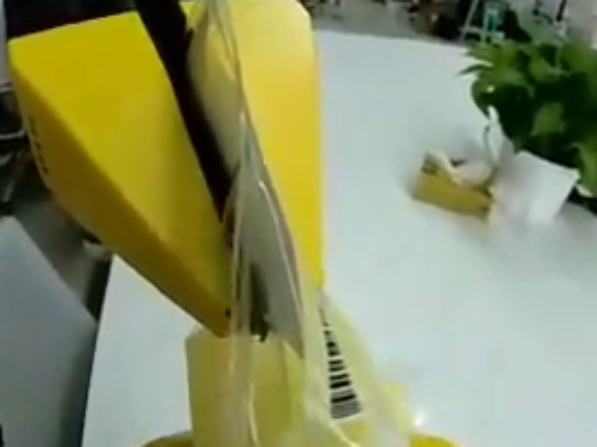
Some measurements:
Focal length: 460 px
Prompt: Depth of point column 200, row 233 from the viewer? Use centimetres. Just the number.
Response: 5.4

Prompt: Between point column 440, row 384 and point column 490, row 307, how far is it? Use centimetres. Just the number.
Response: 15.4

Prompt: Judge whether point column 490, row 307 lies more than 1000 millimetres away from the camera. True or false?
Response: false

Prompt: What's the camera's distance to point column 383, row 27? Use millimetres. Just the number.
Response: 4720

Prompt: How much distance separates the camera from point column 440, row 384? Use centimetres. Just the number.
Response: 45.8

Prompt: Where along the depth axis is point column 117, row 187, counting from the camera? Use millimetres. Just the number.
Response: 52

